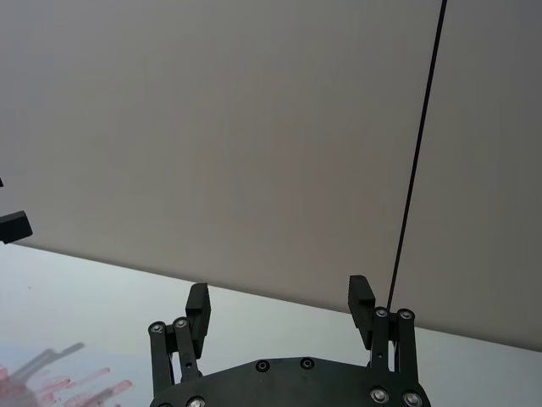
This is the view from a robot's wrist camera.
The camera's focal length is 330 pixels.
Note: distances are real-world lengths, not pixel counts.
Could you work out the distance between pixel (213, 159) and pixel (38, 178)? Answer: About 0.324 metres apart.
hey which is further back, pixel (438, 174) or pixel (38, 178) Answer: That's pixel (38, 178).
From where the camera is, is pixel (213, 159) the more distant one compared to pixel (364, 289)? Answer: yes
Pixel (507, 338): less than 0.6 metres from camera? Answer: yes
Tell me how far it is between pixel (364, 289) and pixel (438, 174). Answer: Looks like 0.250 metres.
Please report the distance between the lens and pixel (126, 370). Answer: 0.368 metres or so.
